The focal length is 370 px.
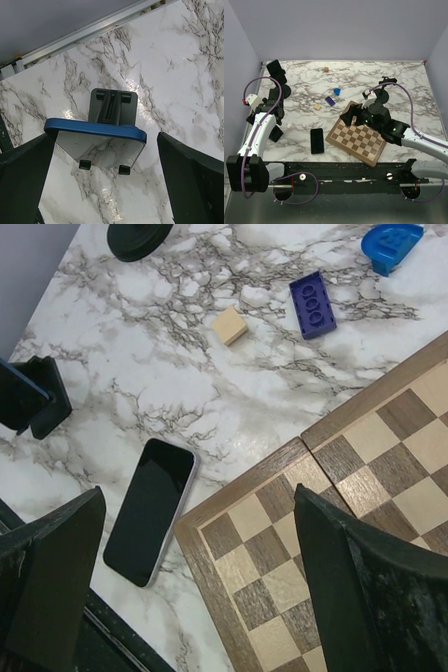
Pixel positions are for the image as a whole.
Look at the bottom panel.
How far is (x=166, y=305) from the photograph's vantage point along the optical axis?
455 mm

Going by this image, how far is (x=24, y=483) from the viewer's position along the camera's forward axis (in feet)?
1.603

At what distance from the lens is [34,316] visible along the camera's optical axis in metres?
0.584

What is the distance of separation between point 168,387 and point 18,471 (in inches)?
10.24

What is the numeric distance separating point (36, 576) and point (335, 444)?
24.7 cm

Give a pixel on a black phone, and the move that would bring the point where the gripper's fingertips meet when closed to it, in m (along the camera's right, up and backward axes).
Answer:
(150, 510), offset (-0.065, -0.043, -0.226)

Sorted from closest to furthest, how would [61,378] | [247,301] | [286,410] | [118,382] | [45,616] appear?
[45,616] → [286,410] → [247,301] → [118,382] → [61,378]

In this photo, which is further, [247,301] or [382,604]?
[247,301]

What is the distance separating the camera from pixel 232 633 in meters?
0.293

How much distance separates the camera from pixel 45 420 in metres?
0.490

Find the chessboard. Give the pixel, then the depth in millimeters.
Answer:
(379,439), 281 millimeters

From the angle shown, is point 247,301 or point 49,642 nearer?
point 49,642

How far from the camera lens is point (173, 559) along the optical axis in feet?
1.182

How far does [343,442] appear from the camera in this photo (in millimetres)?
292

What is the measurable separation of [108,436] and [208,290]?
0.210 meters

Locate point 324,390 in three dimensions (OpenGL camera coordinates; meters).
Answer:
(0.091, 0.052, -0.336)

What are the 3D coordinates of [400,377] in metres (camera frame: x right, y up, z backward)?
(0.137, 0.055, -0.287)

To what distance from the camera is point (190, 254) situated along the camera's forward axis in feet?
1.507

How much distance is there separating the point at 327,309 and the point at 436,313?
0.296 ft
